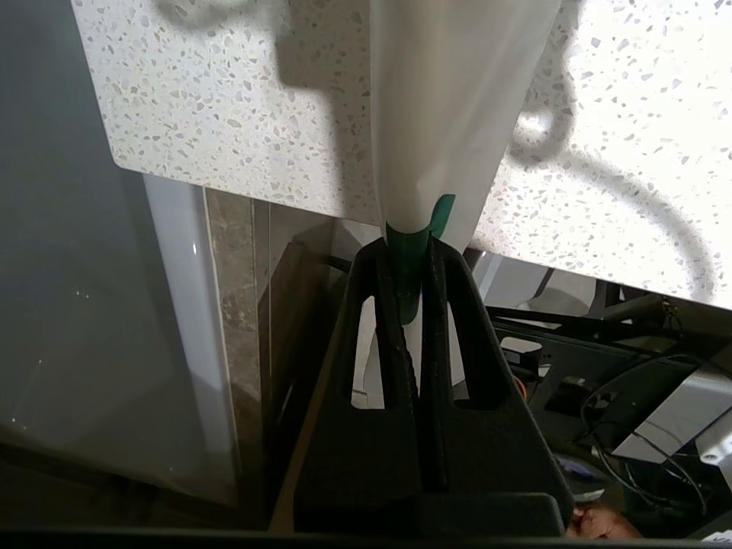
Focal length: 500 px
Operator: Depth of the bench located at [677, 152] from the viewer? A rough figure will do. Use a full sentence.
Robot: The camera is separated from the bench located at [677, 152] by 22 cm.
Operator: how about the spot at [284, 154], is it farther than 47 cm from the camera
Answer yes or no.
Robot: no
Operator: Need depth of the spot at [39, 377] from the camera. A rough figure will do. Use a full sentence.
Robot: The scene depth at the spot at [39, 377] is 112 cm.
Operator: How far from the camera would you say the spot at [86, 409] is? A rough figure will do. Use a full sentence.
Robot: In camera coordinates, the spot at [86, 409] has a depth of 117 cm.
Operator: depth of the spot at [646, 229]
A rough figure will do. Use a full sentence.
Robot: Along the camera's viewing axis, the spot at [646, 229] is 25 cm out.
Operator: How far back from the lens is the spot at [672, 27]? A rough figure will do. Use a full sentence.
Robot: In this image, the depth of the spot at [672, 27] is roughly 19 cm.
Operator: the depth at the spot at [236, 358]? A rough figure will do. Use a full sentence.
Robot: Relative to the camera, the spot at [236, 358] sits at a depth of 85 cm.
Operator: Compute the depth of the spot at [417, 263] in camera coordinates. A rough figure will do. Use a full sentence.
Robot: The spot at [417, 263] is at a depth of 12 cm.
